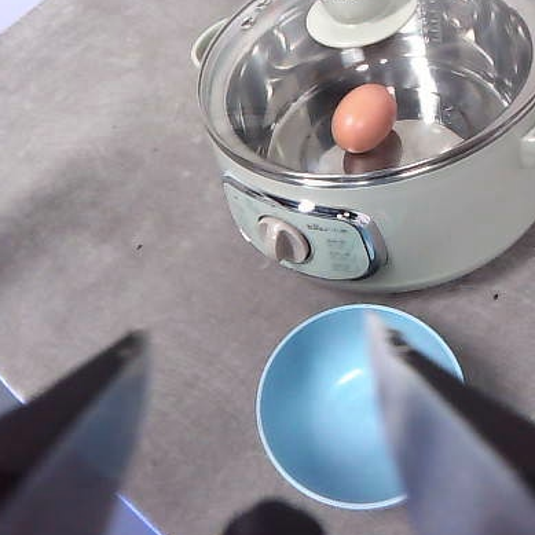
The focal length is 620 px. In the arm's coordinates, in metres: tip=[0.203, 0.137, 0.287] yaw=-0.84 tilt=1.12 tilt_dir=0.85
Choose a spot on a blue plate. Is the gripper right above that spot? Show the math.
Blue plate: at (318, 420)
Where the gripper would land: below the picture
Offset right in the picture ≈ -0.025 m
Offset up in the picture ≈ 0.101 m
Picture right, in the arm's axes = (cos(yaw), sin(yaw)) = (cos(-0.84), sin(-0.84)) = (0.667, -0.745)
Picture up, in the arm's axes = (-sin(yaw), cos(yaw)) = (0.745, 0.667)
Move = offset right × picture right + offset up × picture up = -0.025 × (0.667, -0.745) + 0.101 × (0.745, 0.667) = (0.059, 0.086) m
Goal = tip + move = (0.203, 0.137) + (0.059, 0.086) = (0.262, 0.223) m
Distance to move = √(0.059² + 0.086²) = 0.104 m
Lined up (within 0.02 m)? 0.104 ≥ 0.02, so no
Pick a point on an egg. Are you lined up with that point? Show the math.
Egg: at (365, 114)
Where the gripper would land: below the picture
Offset right in the picture ≈ 0.033 m
Offset up in the picture ≈ 0.290 m
Picture right, in the arm's axes = (cos(yaw), sin(yaw)) = (cos(-0.84), sin(-0.84)) = (0.667, -0.745)
Picture up, in the arm's axes = (-sin(yaw), cos(yaw)) = (0.745, 0.667)
Move = offset right × picture right + offset up × picture up = 0.033 × (0.667, -0.745) + 0.290 × (0.745, 0.667) = (0.238, 0.169) m
Goal = tip + move = (0.203, 0.137) + (0.238, 0.169) = (0.441, 0.306) m
Distance to move = √(0.238² + 0.169²) = 0.292 m
Lined up (within 0.02 m)? 0.292 ≥ 0.02, so no
